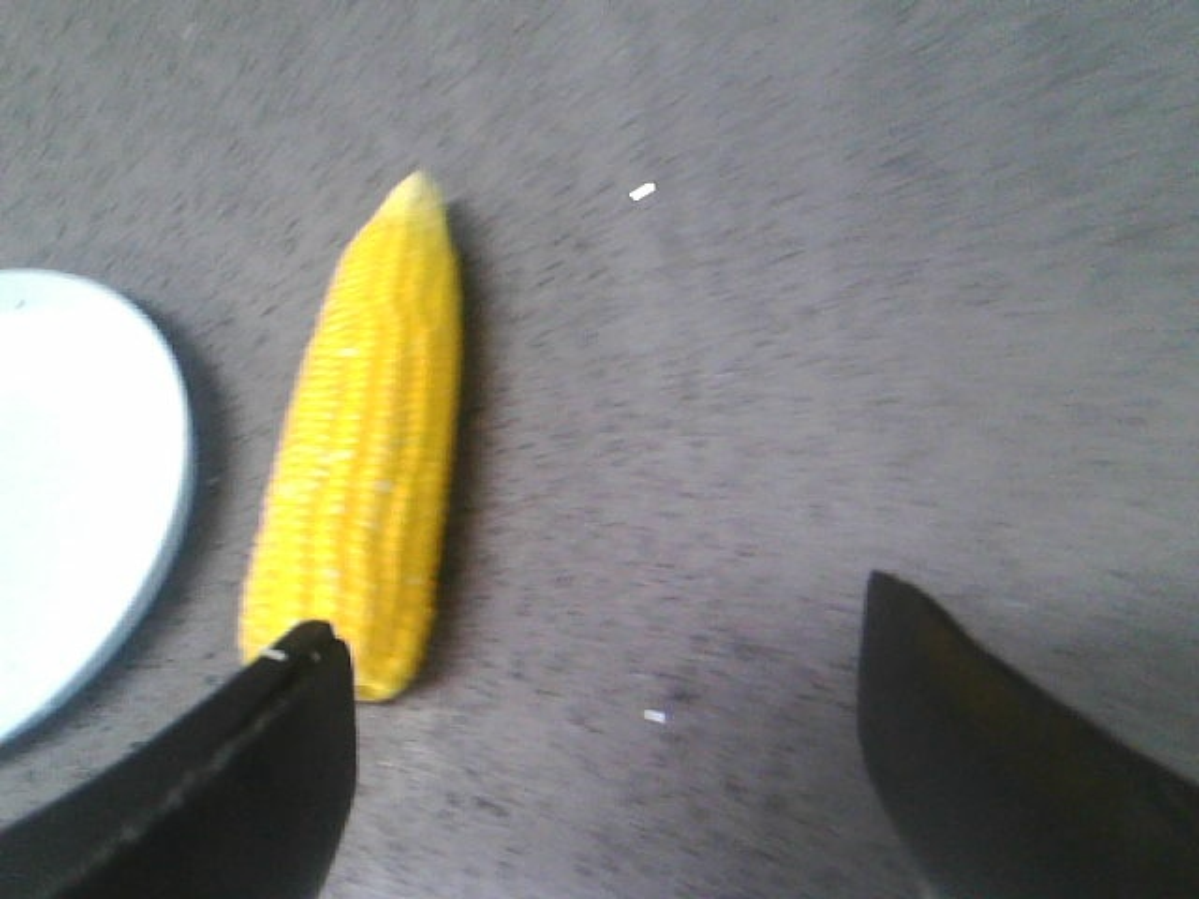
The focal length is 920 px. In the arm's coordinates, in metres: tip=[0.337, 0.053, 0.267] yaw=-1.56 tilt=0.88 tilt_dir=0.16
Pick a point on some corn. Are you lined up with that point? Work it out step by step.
Corn: at (368, 450)
Going straight down, the gripper lands at: (718, 822)
Offset right in the image ≈ -0.088 m
Offset up in the image ≈ 0.095 m
Image right, in the arm's axes = (cos(yaw), sin(yaw)) = (cos(-1.56), sin(-1.56)) = (0.011, -1.000)
Image up, in the arm's axes = (-sin(yaw), cos(yaw)) = (1.000, 0.011)
Move = offset right × image right + offset up × image up = -0.088 × (0.011, -1.000) + 0.095 × (1.000, 0.011) = (0.094, 0.089) m
Goal = tip + move = (0.337, 0.053) + (0.094, 0.089) = (0.431, 0.142) m
Length of the move = √(0.094² + 0.089²) = 0.129 m
Lined up (within 0.02 m)? 0.129 ≥ 0.02, so no
